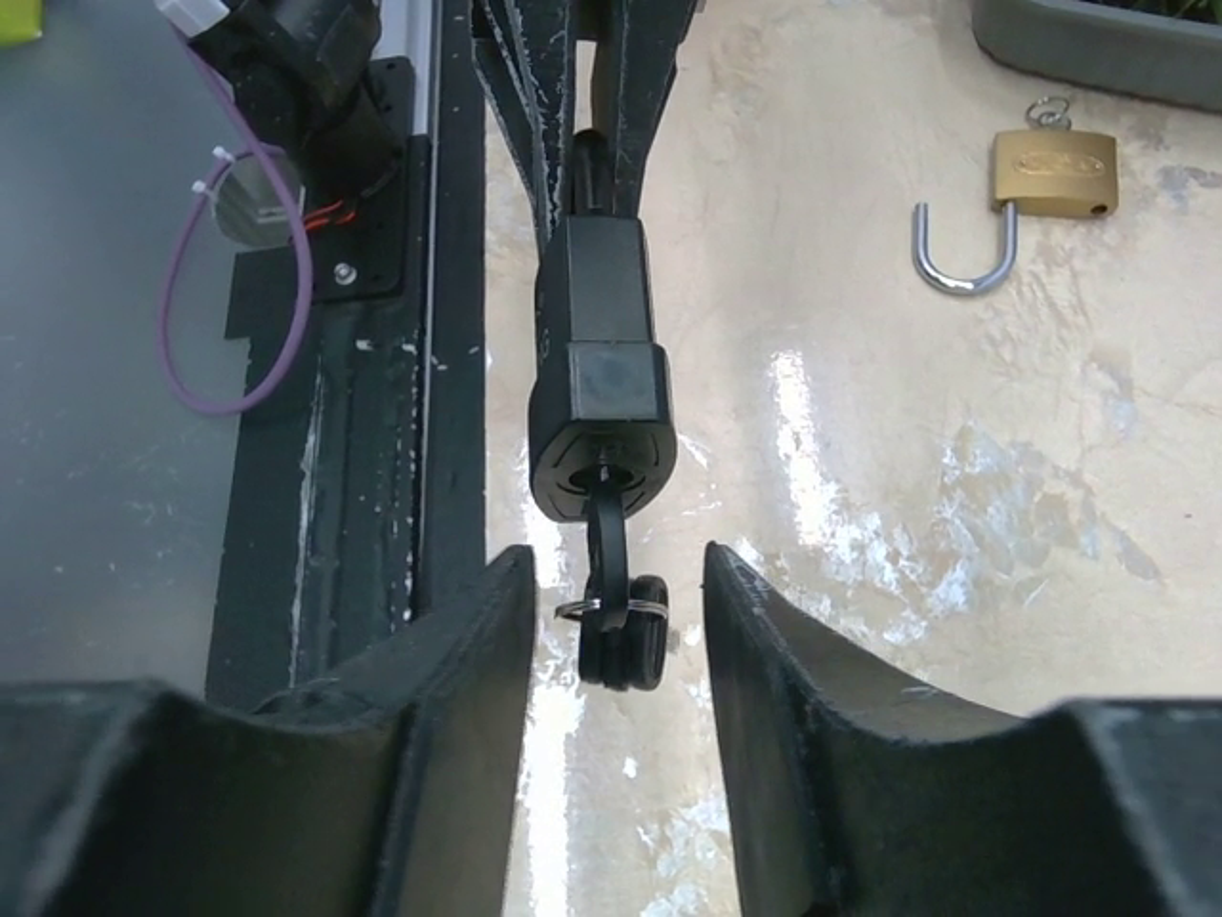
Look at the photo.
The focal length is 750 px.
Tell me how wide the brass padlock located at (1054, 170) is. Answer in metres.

0.068 metres

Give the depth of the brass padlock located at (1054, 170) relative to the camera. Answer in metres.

0.430 metres

